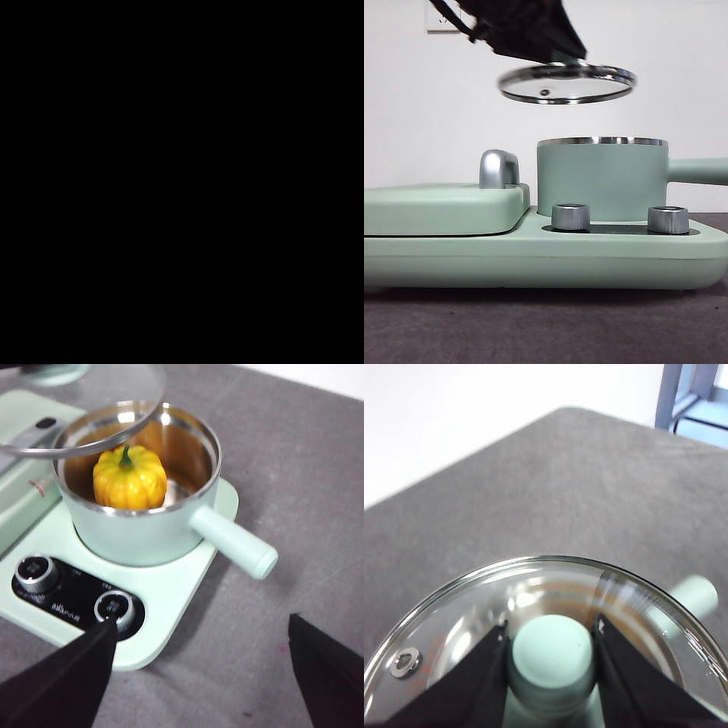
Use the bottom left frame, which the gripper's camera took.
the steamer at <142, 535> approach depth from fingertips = 18.0 cm.
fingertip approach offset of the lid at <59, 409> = 36.7 cm.
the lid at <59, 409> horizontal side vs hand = Left.
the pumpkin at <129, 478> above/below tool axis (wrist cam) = 0.9 cm up.
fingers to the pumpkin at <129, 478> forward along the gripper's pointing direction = 24.5 cm.
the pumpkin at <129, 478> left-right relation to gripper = Left.
